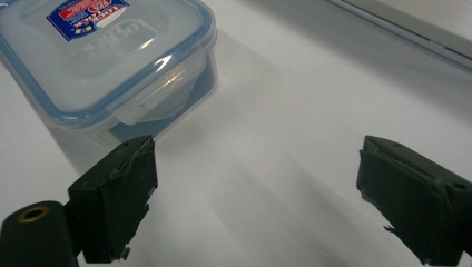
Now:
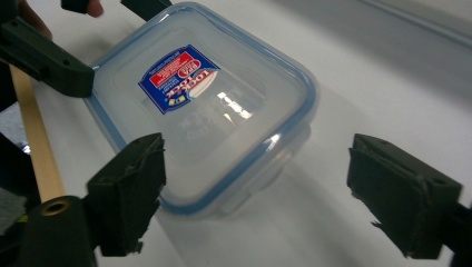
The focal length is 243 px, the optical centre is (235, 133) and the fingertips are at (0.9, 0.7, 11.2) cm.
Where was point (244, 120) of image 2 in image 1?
[144, 44]
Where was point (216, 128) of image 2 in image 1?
[117, 50]
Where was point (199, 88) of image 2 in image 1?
[107, 20]
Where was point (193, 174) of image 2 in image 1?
[92, 87]
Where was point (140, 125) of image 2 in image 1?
[43, 51]
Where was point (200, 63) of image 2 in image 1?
[111, 1]
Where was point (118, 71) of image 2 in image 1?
[27, 8]
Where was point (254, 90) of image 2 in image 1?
[157, 21]
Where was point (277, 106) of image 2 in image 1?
[176, 33]
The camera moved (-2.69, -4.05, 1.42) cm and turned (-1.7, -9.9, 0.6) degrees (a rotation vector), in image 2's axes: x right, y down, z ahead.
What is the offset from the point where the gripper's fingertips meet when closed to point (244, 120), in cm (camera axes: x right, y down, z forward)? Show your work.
Match in image 1: (144, 44)
Lens distortion: small
Without the rotation = (144, 44) rotated by (1.7, 9.9, -0.6) degrees = (188, 41)
Shift in y = 41 - 120 = -79 px
Pixels from centre = 41 - 133 = -92 px
Depth = (focal length * move down - pixels from centre * move ahead) / shift = (243 * (-4.05) - (-92) * 1.42) / (-79) = (-984.15 - (-130.64)) / (-79) = -853.51 / (-79) = 10.8 cm
Right of the camera = (x - centre x) * depth / focal length = (244 - 235) * 10.8 / 243 = 0.4 cm
Down from the camera = (y - centre y) * depth / focal length = (120 - 133) * 10.8 / 243 = -0.6 cm
From the fingertips = (right, down, depth) - fingertips = (0.4, -0.6, 10.8) - (0.9, 0.7, 11.2) = (-0.5, -1.3, -0.4) cm
If I closed now, would that point be between the fingertips? maybe
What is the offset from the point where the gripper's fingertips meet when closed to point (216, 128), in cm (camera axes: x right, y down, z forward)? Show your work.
Match in image 1: (117, 50)
Lens distortion: small
Without the rotation = (117, 50) rotated by (1.7, 9.9, -0.6) degrees = (164, 49)
Shift in y = 49 - 128 = -79 px
Pixels from centre = 49 - 133 = -84 px
Depth = (focal length * move down - pixels from centre * move ahead) / shift = (243 * (-4.05) - (-84) * 1.42) / (-79) = (-984.15 - (-119.28)) / (-79) = -864.87 / (-79) = 10.9 cm
Right of the camera = (x - centre x) * depth / focal length = (216 - 235) * 10.9 / 243 = -0.9 cm
Down from the camera = (y - centre y) * depth / focal length = (128 - 133) * 10.9 / 243 = -0.2 cm
From the fingertips = (right, down, depth) - fingertips = (-0.9, -0.2, 10.9) - (0.9, 0.7, 11.2) = (-1.8, -0.9, -0.3) cm
If I closed now, would that point be between the fingertips? yes
